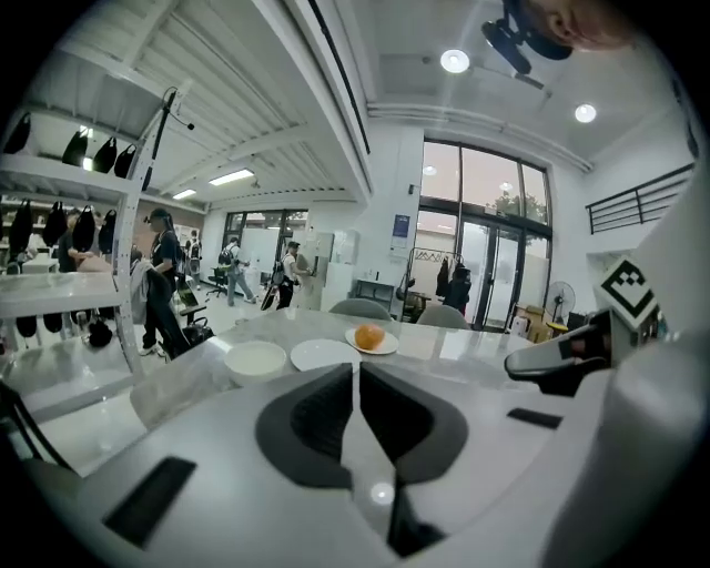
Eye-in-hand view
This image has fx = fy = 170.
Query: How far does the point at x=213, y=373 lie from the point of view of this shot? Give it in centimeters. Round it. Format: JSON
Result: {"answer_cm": 22}
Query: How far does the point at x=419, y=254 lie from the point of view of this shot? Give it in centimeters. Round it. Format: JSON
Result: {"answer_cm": 324}
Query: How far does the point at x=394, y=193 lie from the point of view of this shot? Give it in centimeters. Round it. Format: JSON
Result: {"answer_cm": 320}
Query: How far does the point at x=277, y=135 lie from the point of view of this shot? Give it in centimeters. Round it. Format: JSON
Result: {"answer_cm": 163}
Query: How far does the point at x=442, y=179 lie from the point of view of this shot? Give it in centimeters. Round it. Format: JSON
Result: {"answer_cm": 316}
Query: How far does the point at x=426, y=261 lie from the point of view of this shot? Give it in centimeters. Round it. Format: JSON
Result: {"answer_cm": 322}
